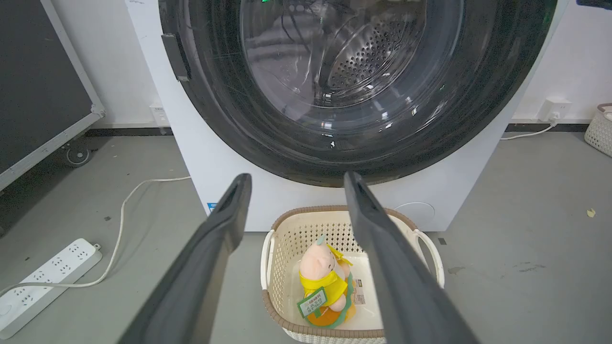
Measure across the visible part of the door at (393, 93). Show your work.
True span ~ 47.1 cm
Edge pixels: (187, 93), (514, 93)
Apparent span = 514 - 187 = 327 px
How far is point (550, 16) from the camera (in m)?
0.254
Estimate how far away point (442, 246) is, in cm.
60.3
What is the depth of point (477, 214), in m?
0.679
